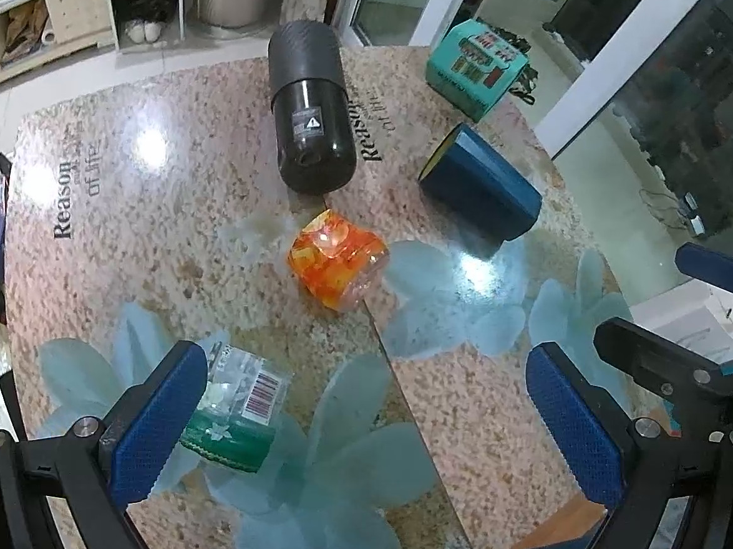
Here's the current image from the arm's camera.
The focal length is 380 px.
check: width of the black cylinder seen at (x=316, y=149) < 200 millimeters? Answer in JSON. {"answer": true}
